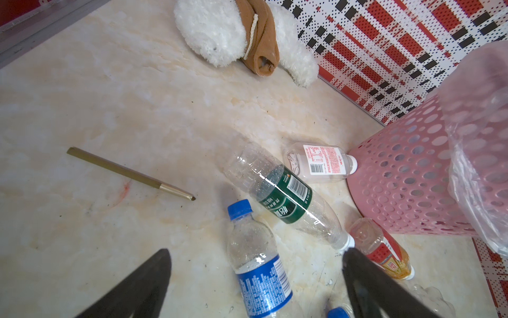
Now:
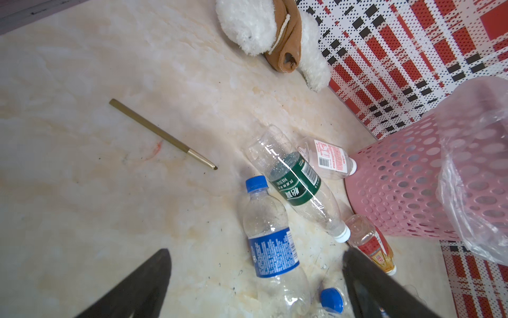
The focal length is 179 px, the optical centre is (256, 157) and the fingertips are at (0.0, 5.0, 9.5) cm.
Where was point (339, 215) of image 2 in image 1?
[339, 225]
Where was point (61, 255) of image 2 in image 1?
out of view
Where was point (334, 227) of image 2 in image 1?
[336, 238]
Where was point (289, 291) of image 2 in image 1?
out of view
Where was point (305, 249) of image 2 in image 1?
[306, 267]
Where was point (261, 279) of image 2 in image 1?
out of view
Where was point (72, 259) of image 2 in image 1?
out of view
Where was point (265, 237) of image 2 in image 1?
[249, 273]
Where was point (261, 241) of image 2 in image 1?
[245, 278]
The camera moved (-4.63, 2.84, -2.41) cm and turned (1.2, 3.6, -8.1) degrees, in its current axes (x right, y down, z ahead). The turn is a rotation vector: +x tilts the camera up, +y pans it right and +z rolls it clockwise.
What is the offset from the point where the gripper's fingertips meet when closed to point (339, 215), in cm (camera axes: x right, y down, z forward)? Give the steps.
Match in image 1: (339, 225)
Lens distortion: small
With the camera's turn undone = (339, 225) rotated by (-1.2, -3.6, 8.1) degrees = (316, 238)
Shift in x = 316 - 339 = -23 px
Pixels from centre = 316 - 256 = 60 px
Depth = (focal length * move right - pixels from centre * move ahead) / shift = (179 * (-4.63) - 60 * (-2.41)) / (-23) = (-828.77 - (-144.6)) / (-23) = -684.17 / (-23) = 29.7 cm
Right of the camera ≈ 13.7 cm
Down from the camera ≈ 9.0 cm
Offset = (right, down, depth) - fingertips = (13.7, 9.0, 29.7) - (0.0, 5.0, 9.5) = (13.7, 4.0, 20.2) cm
Between the fingers? no
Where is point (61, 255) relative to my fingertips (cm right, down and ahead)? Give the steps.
Match in image 1: out of view, so can't triangulate
Depth by eye ≈ 15.2 cm
Right of the camera ≈ -16.7 cm
Down from the camera ≈ 7.8 cm
Offset = (right, down, depth) - fingertips = (-16.7, 7.8, 15.2) - (0.0, 5.0, 9.5) = (-16.7, 2.8, 5.7) cm
Between the fingers? no
